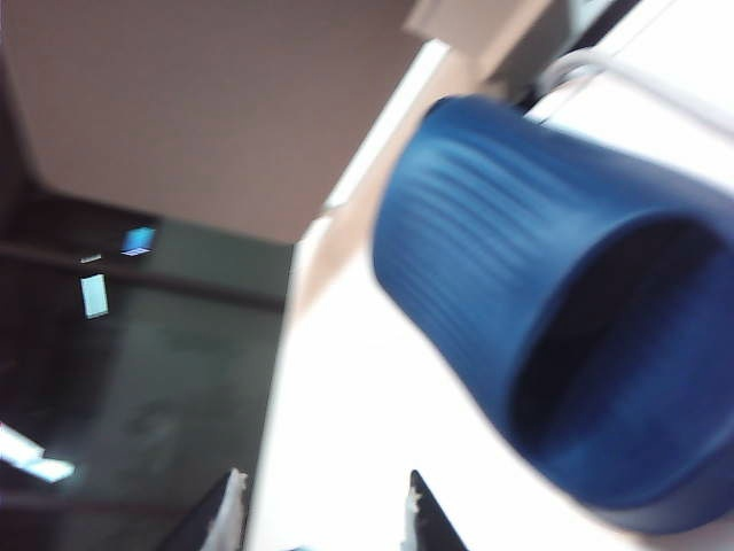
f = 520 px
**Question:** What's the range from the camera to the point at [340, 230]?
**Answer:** 613 millimetres

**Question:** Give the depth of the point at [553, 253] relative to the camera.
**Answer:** 154 millimetres

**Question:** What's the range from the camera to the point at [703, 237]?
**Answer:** 140 millimetres

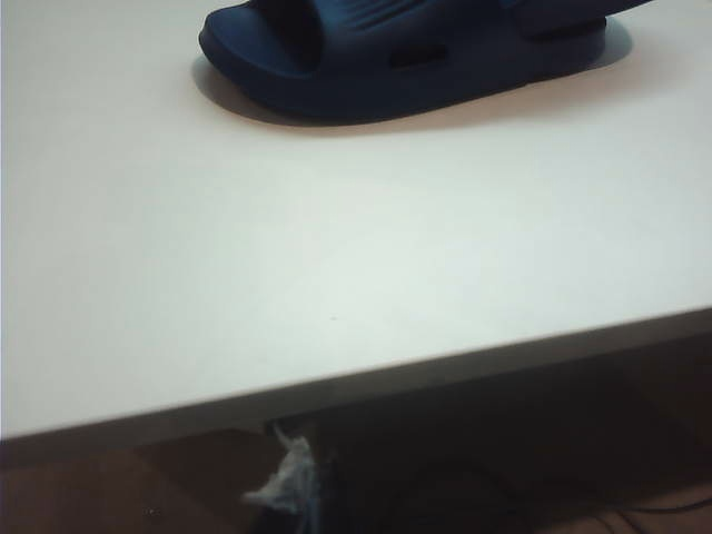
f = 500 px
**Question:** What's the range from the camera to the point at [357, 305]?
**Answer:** 205 millimetres

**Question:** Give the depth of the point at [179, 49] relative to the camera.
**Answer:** 327 millimetres

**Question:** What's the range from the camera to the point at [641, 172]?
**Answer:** 279 millimetres

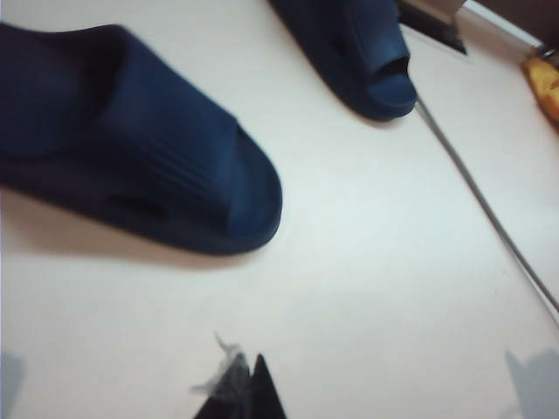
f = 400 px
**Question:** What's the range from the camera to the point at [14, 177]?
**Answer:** 227 millimetres

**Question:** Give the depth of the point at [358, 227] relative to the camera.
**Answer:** 373 millimetres

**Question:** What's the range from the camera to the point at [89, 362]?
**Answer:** 220 millimetres

